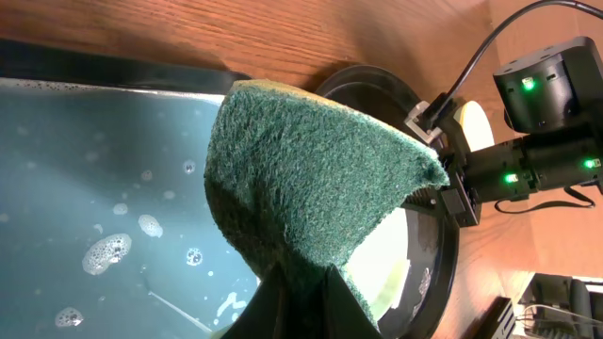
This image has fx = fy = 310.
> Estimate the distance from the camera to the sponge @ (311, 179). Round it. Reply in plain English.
That's 9 centimeters.
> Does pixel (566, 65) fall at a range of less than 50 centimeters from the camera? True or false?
True
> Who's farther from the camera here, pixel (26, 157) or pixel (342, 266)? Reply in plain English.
Pixel (26, 157) is deeper.
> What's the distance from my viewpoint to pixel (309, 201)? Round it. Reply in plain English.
I'd say 9 centimeters.
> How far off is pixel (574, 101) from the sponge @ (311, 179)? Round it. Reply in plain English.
About 28 centimeters.
